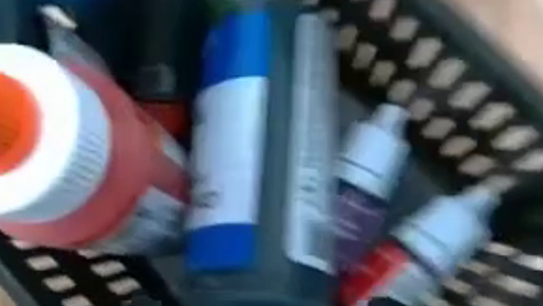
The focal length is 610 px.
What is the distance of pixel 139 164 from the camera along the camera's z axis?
0.114 m

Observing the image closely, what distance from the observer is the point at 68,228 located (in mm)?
105

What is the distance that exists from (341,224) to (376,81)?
0.129 feet

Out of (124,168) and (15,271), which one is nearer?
(124,168)

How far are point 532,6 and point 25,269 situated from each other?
0.154 m

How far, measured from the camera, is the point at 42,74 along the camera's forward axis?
3.79 inches

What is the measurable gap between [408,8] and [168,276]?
9.8cm

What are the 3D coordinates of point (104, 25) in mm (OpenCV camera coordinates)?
(-39, -30, 143)

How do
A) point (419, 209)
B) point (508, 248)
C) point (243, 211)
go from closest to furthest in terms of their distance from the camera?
point (243, 211) < point (508, 248) < point (419, 209)

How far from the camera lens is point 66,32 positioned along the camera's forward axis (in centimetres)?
13.5

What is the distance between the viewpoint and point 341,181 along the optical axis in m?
0.159

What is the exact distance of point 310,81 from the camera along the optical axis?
0.142 meters

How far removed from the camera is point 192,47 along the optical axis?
153 mm

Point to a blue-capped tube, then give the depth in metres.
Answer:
(245, 237), 0.126 metres

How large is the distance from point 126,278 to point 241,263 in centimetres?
5.1

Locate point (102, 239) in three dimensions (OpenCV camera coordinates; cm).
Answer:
(-3.3, 1.7, 11.5)

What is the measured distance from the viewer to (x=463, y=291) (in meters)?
0.150

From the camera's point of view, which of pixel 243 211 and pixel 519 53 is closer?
pixel 243 211
